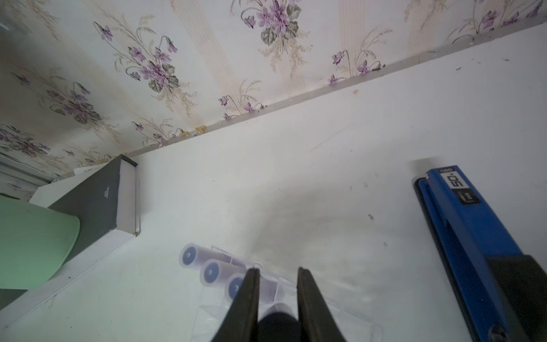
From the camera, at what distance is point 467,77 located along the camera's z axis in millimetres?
265

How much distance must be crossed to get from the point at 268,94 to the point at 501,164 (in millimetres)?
344

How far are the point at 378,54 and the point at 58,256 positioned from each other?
23.49 inches

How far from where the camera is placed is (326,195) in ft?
0.819

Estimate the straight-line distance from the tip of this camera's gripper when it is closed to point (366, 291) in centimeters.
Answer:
14.1

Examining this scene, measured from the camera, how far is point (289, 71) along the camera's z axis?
35.8 cm

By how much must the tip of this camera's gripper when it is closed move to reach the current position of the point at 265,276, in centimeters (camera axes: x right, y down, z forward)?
(-1.2, 6.5, 12.9)

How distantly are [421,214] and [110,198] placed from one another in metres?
0.456

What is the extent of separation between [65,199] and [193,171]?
27.0 cm

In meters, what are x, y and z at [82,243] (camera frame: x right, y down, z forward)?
(-0.301, 0.106, 0.297)

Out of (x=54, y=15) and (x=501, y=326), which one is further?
(x=54, y=15)

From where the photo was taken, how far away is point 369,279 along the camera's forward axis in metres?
0.192

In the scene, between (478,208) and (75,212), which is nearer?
(478,208)

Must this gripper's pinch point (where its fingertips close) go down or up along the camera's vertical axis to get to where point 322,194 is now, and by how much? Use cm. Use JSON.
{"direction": "up", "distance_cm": 2.1}

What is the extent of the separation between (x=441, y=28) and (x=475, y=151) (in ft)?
0.734

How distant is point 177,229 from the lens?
11.90 inches

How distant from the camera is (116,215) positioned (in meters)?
0.304

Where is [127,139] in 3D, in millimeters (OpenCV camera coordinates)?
(-362, -70, 468)

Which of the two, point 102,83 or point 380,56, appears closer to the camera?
point 380,56

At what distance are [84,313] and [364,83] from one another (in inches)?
21.62

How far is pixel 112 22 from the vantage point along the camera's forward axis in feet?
0.958

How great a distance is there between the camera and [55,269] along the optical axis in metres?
0.284

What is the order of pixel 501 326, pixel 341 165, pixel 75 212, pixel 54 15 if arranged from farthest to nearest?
pixel 75 212, pixel 54 15, pixel 341 165, pixel 501 326

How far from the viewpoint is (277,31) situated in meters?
0.311

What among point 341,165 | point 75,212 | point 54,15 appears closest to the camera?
point 341,165

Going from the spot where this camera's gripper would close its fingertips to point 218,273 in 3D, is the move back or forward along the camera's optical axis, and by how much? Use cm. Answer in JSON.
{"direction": "forward", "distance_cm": 3.7}

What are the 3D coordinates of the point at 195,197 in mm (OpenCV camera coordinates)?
(-135, 44, 322)
